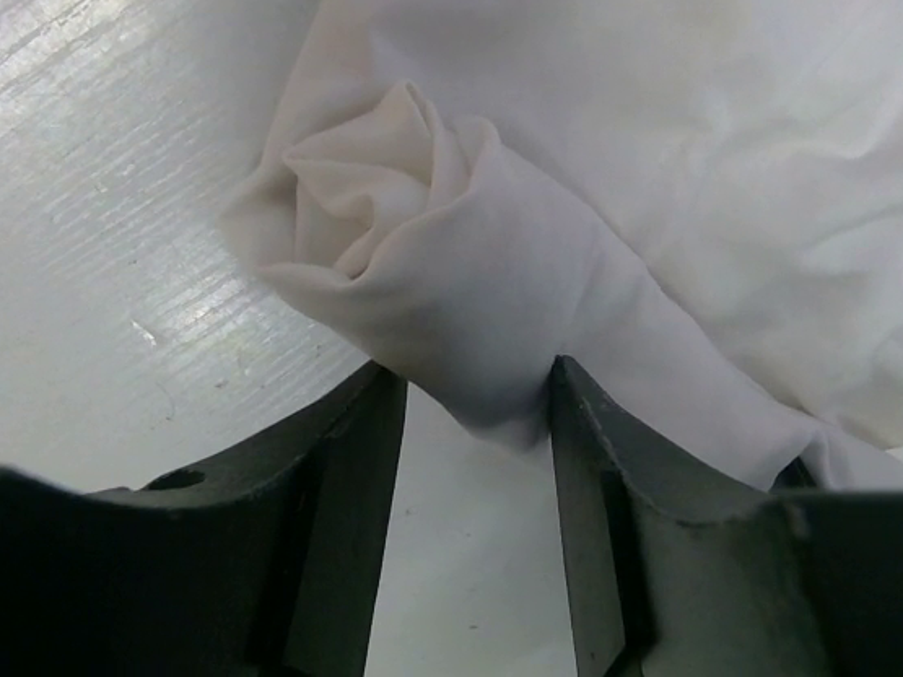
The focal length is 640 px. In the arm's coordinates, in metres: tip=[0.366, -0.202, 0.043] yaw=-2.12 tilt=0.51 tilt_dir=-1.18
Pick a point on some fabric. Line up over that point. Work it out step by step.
Fabric: at (690, 144)
Where the gripper would land: (475, 364)
Error right in the image ~ 0.068 m
Error up in the image ~ 0.040 m
Image right, in the arm's axes = (cos(yaw), sin(yaw)) = (cos(-2.12), sin(-2.12)) = (-0.522, -0.853)
Image up, in the arm's axes = (-sin(yaw), cos(yaw)) = (0.853, -0.522)
Move = error right * image right + error up * image up = 0.068 * (-0.522, -0.853) + 0.040 * (0.853, -0.522) = (-0.001, -0.079) m
Target = tip + move = (0.366, -0.202) + (-0.001, -0.079) = (0.365, -0.281) m
Distance to move = sqrt((-0.001)**2 + (-0.079)**2) = 0.079 m
Lined up before the move (within 0.02 m)? 0.079 >= 0.02, so no
